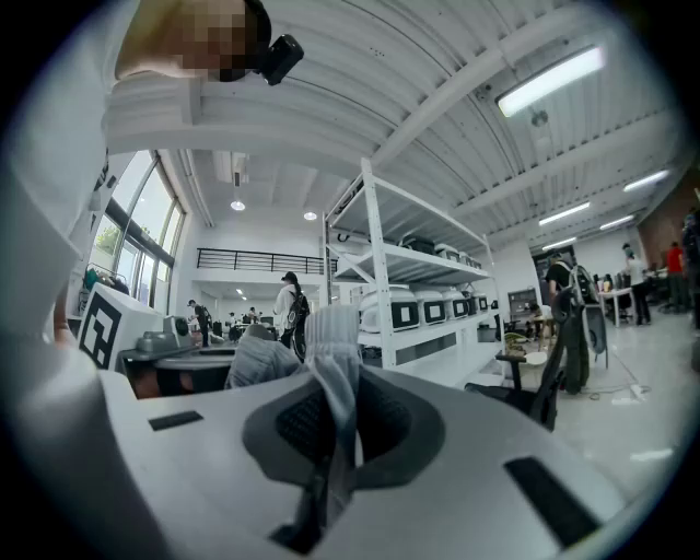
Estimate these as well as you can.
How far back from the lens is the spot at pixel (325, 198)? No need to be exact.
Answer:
4.97 metres from the camera.
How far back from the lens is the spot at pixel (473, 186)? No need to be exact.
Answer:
2.09 metres from the camera.
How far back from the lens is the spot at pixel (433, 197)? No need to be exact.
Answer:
2.38 metres from the camera.
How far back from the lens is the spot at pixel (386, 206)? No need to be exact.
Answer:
1.07 metres from the camera.
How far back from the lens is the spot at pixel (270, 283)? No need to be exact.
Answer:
5.98 metres from the camera.
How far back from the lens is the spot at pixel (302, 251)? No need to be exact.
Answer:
6.38 metres from the camera.
